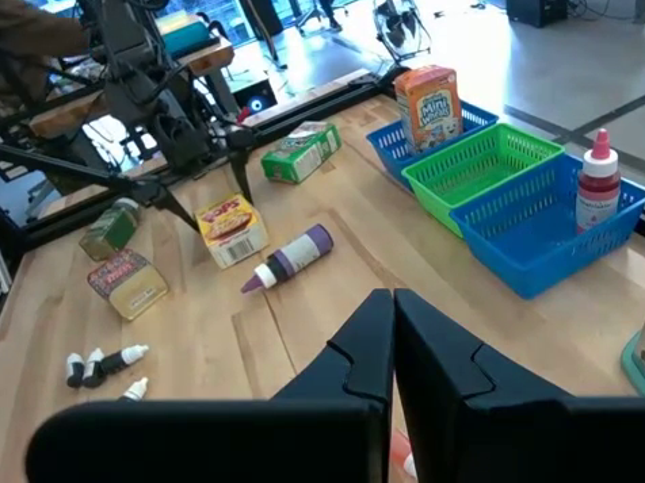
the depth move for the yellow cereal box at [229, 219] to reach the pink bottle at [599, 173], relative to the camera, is closer
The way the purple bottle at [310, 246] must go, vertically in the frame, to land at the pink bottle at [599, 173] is up.
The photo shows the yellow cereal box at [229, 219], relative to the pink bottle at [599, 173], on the left.
